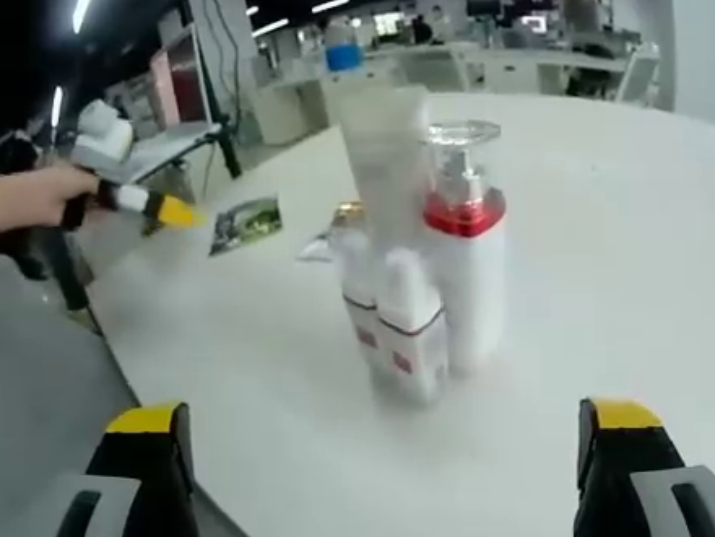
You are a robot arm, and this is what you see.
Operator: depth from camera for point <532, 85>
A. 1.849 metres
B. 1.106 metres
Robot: A
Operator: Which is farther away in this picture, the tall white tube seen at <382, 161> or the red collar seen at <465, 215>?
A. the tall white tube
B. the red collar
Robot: A
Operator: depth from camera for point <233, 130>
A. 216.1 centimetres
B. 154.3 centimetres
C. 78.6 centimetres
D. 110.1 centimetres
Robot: C
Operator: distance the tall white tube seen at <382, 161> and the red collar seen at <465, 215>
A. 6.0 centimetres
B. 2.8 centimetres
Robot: A
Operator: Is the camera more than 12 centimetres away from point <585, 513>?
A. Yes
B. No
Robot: B
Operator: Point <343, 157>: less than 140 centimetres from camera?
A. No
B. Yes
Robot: B
